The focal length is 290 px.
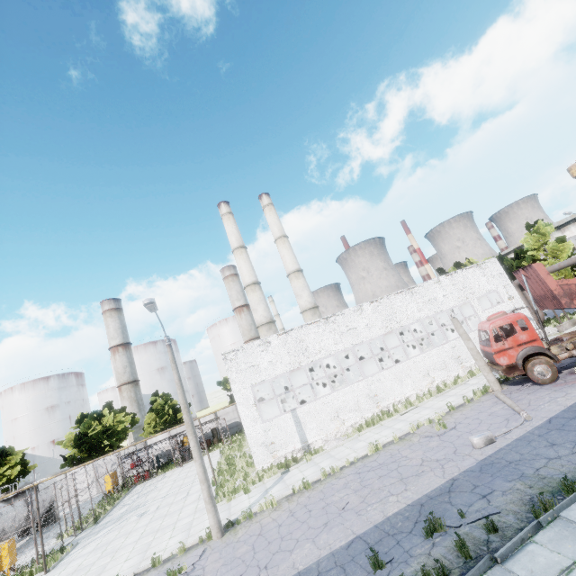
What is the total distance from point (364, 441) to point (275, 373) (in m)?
6.93

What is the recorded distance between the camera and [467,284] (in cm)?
2556

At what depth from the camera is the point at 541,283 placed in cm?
1545

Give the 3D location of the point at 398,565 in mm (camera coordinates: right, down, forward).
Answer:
(2759, 6948, 7207)

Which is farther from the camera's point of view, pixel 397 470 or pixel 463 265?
pixel 463 265

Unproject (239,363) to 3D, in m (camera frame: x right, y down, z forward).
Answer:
(-3.32, 5.19, 19.88)

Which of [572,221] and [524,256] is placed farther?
[572,221]

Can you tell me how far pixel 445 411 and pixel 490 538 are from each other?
1029 centimetres

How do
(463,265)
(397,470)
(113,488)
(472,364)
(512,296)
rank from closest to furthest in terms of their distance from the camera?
1. (397,470)
2. (472,364)
3. (512,296)
4. (113,488)
5. (463,265)

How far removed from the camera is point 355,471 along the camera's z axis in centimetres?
1341

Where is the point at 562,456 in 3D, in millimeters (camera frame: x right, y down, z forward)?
(8430, 5191, 8859)

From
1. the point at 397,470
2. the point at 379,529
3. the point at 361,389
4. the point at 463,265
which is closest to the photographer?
the point at 379,529

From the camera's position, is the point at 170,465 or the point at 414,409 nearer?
the point at 414,409

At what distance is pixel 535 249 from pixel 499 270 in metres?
5.85

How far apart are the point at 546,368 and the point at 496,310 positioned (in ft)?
38.9

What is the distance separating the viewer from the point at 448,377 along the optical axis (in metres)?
22.3

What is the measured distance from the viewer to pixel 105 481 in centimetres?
2906

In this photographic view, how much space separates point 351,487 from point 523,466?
6225 millimetres

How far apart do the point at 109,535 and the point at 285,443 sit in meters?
12.1

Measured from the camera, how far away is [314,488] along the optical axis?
523 inches

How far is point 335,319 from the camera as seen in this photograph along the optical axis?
875 inches

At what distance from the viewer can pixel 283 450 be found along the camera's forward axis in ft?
61.0

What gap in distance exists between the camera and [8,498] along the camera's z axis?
2362 centimetres
